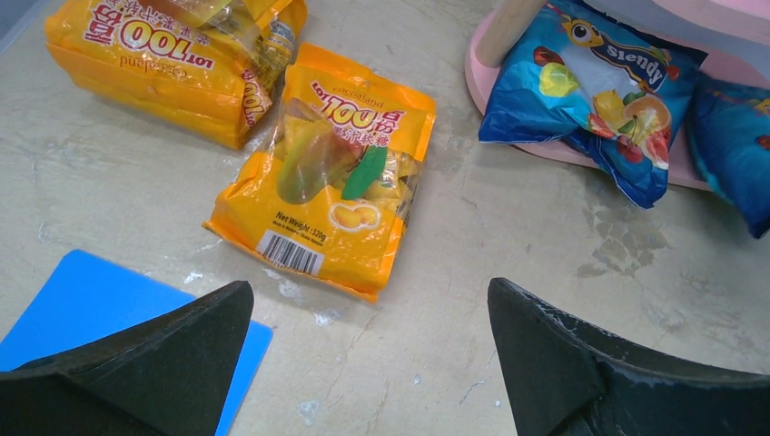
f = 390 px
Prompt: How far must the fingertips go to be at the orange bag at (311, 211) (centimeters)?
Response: The gap is 13.0 centimeters.

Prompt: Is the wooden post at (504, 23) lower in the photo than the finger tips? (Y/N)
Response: N.

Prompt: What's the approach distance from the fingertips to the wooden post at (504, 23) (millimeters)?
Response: Roughly 264 millimeters.

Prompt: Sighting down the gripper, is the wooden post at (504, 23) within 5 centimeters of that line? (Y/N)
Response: N

